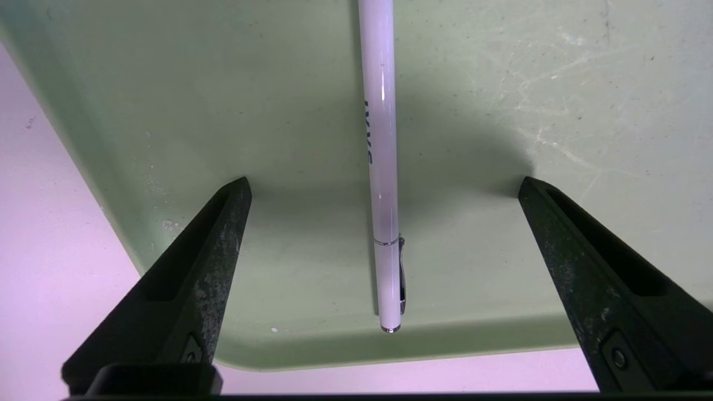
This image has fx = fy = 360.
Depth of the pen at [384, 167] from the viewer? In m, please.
Roughly 0.119 m from the viewpoint.
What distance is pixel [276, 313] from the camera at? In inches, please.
I'd estimate 6.2 in.
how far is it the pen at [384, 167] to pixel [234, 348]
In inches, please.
roughly 4.4 in
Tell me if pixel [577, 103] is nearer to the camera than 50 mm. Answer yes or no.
No
